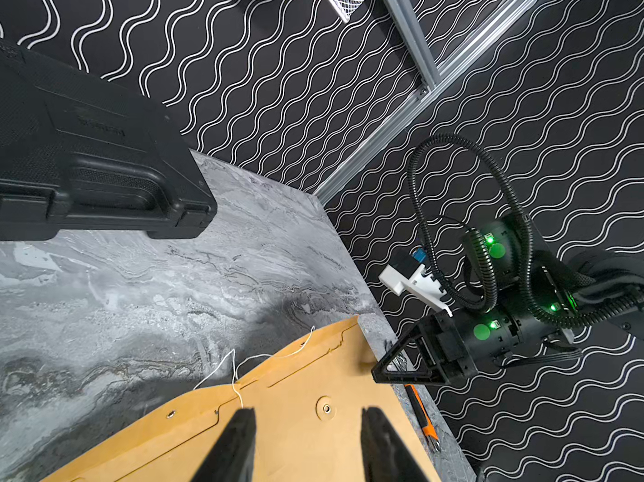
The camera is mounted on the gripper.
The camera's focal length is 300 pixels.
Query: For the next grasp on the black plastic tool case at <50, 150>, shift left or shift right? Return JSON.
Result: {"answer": "left"}
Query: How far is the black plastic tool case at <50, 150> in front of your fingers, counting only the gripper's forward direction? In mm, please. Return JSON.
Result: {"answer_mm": 194}
